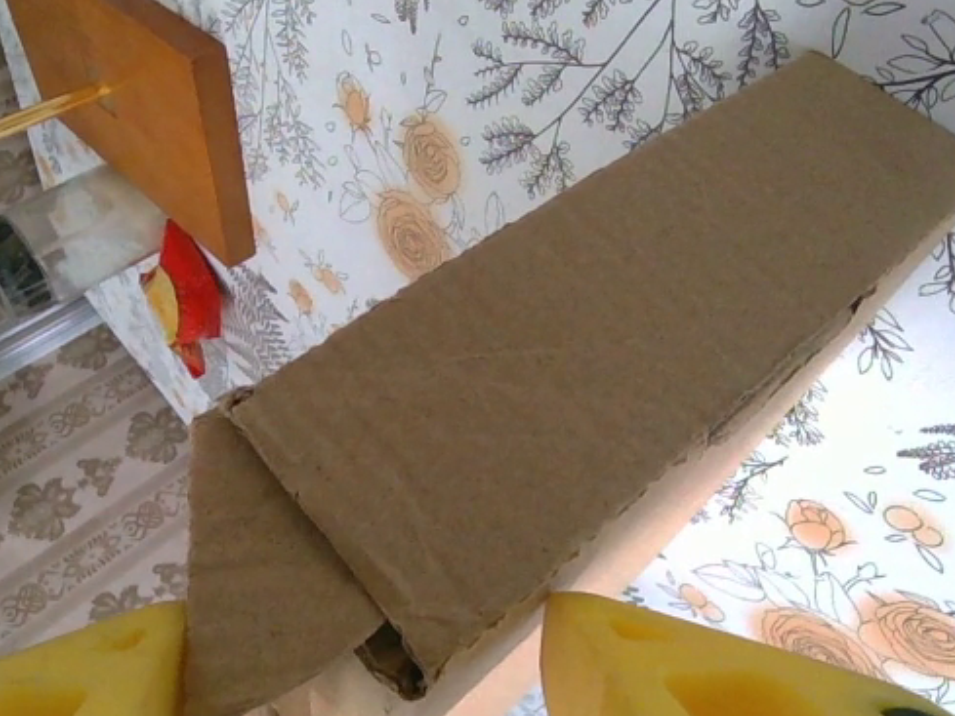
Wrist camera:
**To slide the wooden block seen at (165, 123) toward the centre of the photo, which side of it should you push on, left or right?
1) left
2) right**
1

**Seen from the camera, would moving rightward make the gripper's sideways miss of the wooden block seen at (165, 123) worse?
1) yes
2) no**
1

